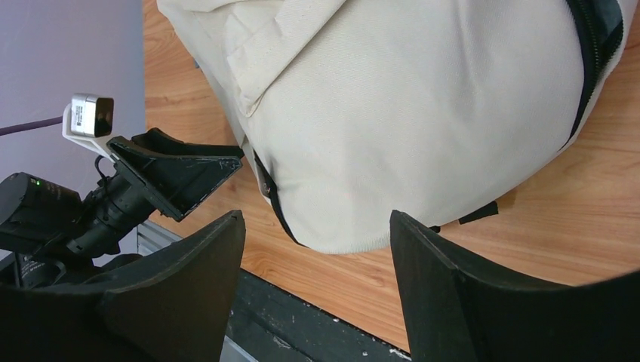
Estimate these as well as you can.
Less than 10 centimetres between the lens and the bag near (423,113)? Write 1 for yes and 0 for no. 0
Camera distance of the spot at (60,142)? [centimeters] 63.1
depth of the spot at (450,111)
[centimeters] 18.7
Depth of the spot at (66,220) from the viewer? [centimeters] 32.4
